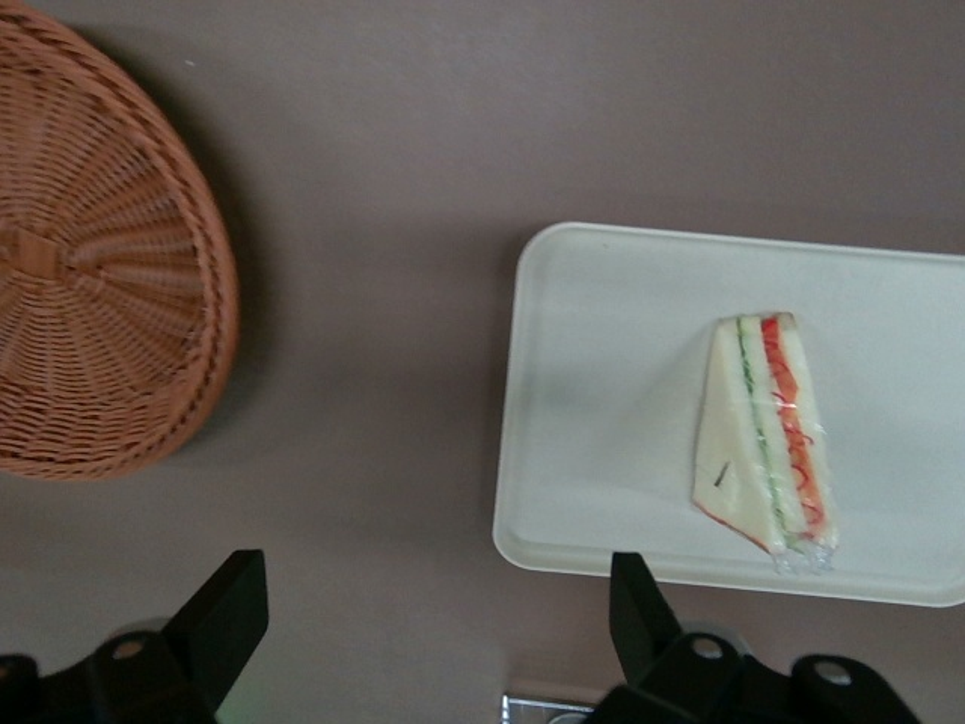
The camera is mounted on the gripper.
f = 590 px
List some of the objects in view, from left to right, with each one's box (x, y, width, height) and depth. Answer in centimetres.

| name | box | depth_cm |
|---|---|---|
| brown wicker basket | [0, 0, 238, 480] | 38.8 |
| white plastic tray | [493, 223, 472, 383] | 39.0 |
| clear plastic object | [694, 312, 144, 260] | 33.4 |

